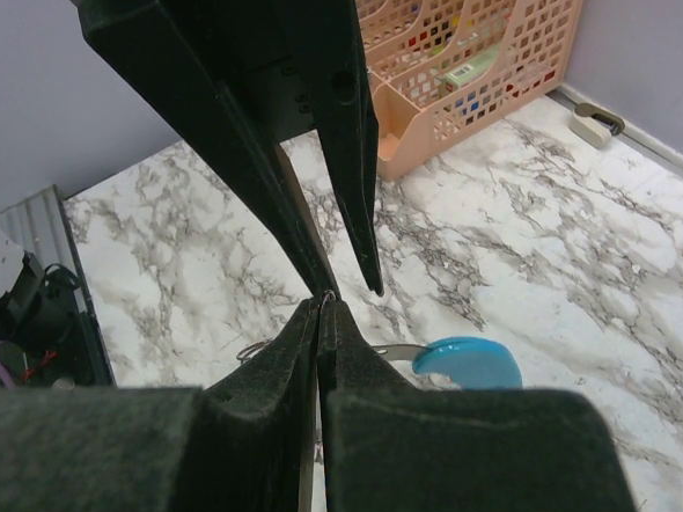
Operator: Estimate the camera's range to point (196, 217).
Robot: Around 658 millimetres
Operator: Determine the distance from point (273, 92) to point (196, 217).
Robot: Around 532 millimetres
Operator: whats closer to the camera point (371, 323) or point (49, 188)
Robot: Point (371, 323)
Operator: Checking: how far is point (273, 92) from my camera right now?
Robot: Around 159 millimetres
Operator: Measure point (487, 145) to point (371, 323), straight line.
Robot: Around 313 millimetres
